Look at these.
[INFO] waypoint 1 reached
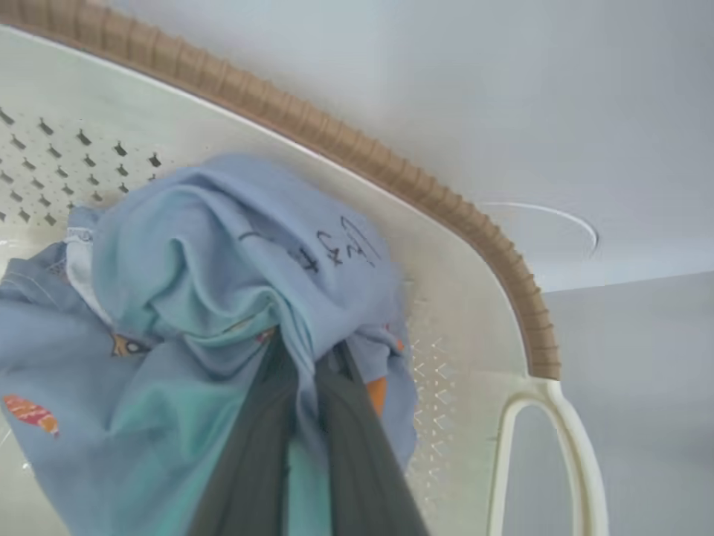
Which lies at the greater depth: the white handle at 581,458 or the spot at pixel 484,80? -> the white handle at 581,458
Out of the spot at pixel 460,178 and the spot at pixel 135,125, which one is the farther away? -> the spot at pixel 460,178
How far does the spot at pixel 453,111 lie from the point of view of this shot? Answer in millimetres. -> 126 millimetres
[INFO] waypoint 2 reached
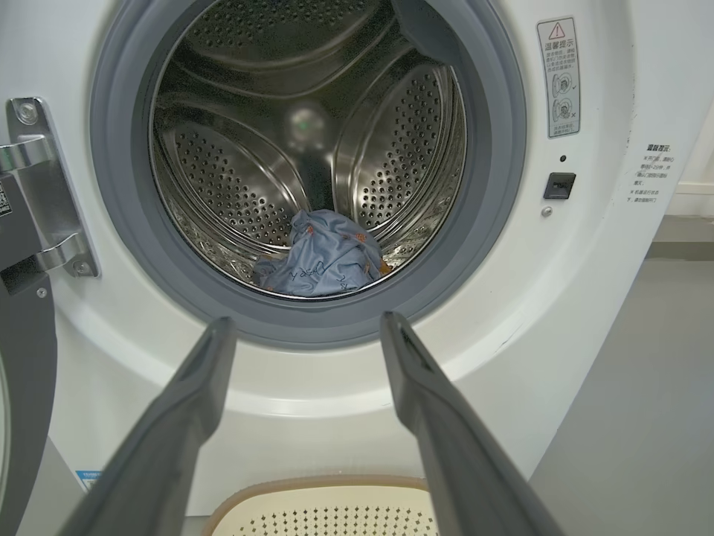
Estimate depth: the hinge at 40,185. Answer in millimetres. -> 224 millimetres
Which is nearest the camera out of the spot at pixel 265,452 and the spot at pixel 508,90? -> the spot at pixel 508,90
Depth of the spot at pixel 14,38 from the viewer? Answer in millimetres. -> 190 millimetres
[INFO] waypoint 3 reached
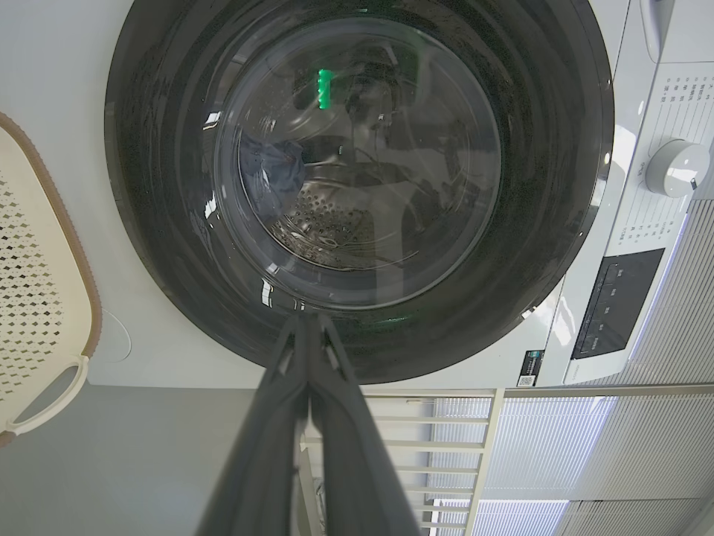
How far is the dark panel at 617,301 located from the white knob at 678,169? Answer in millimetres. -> 151 millimetres
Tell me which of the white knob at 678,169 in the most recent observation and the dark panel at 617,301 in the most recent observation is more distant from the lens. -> the dark panel
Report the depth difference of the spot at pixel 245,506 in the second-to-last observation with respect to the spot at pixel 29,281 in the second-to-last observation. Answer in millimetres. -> 163 millimetres
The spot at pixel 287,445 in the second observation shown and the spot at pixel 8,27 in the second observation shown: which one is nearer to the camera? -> the spot at pixel 8,27 in the second observation shown
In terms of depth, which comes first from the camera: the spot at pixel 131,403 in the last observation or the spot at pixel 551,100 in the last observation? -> the spot at pixel 551,100 in the last observation
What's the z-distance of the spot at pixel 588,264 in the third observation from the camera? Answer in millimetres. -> 407 millimetres
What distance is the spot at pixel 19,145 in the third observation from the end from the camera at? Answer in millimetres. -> 112 millimetres
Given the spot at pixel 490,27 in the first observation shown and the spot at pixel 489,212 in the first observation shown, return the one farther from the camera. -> the spot at pixel 489,212 in the first observation shown
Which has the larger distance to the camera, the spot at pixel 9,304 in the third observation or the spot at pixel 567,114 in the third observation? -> the spot at pixel 9,304 in the third observation
